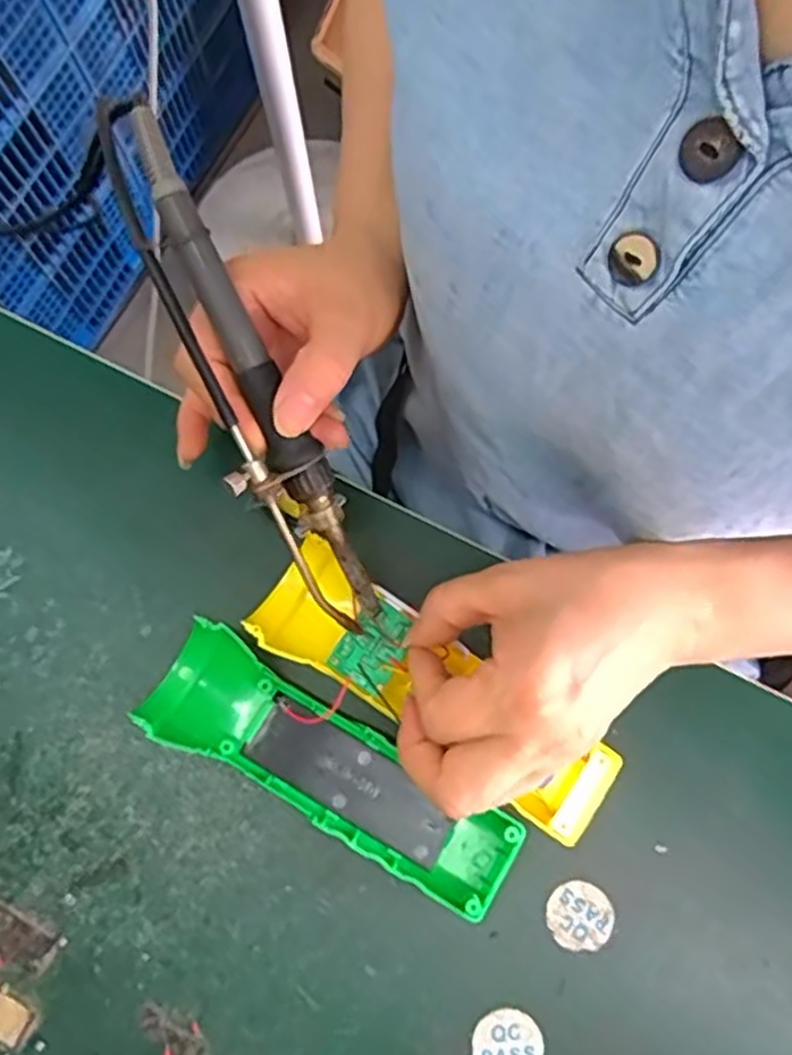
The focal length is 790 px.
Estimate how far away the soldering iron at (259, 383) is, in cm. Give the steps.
Edges: (105, 98), (365, 611)
Real size across the line of sight ≈ 21.1 cm
Size in pixels = √((365 - 105)² + (611 - 98)²) = 575 px
Distance from the camera = focal length · real size / size in pixels = 790 · 21.1 / 575 = 29.0 cm
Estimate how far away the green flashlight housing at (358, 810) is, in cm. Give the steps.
Edges: (166, 671), (510, 866)
Real size across the line of sight ≈ 16.5 cm
Size in pixels = √((510 - 166)² + (866 - 671)²) = 395 px
Distance from the camera = focal length · real size / size in pixels = 790 · 16.5 / 395 = 33.0 cm
